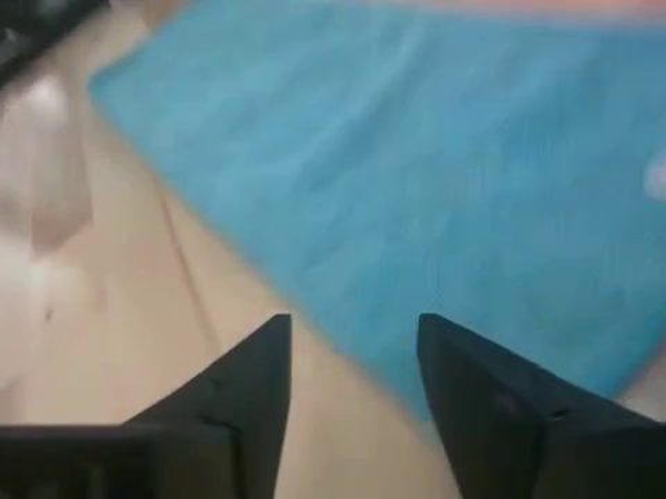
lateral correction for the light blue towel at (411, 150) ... right
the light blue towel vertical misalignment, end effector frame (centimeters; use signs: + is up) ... +3.1
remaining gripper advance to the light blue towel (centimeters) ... 8.3
